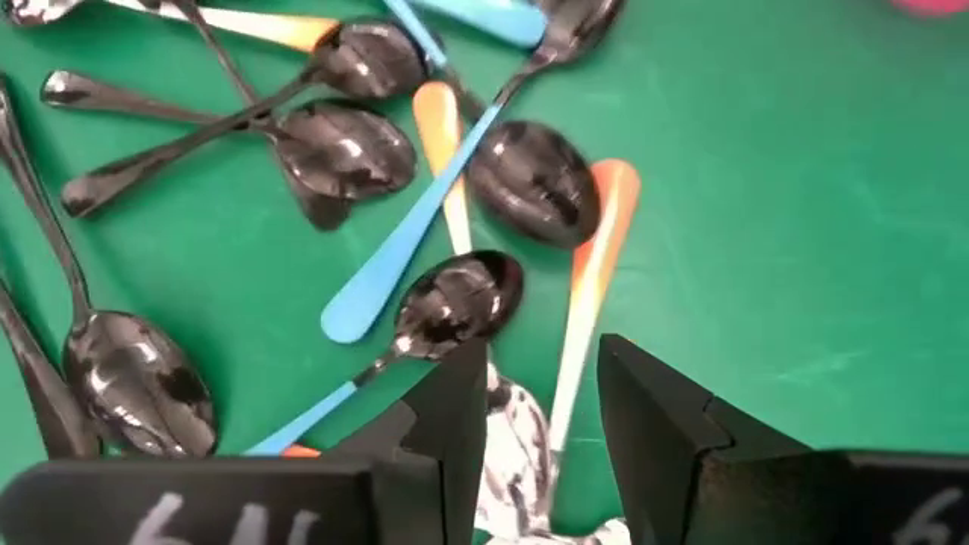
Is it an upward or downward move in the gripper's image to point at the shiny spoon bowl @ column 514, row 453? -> down
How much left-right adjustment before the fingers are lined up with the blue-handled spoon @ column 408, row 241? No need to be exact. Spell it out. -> left by four centimetres
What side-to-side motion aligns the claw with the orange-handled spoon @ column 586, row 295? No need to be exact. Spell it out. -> right by three centimetres
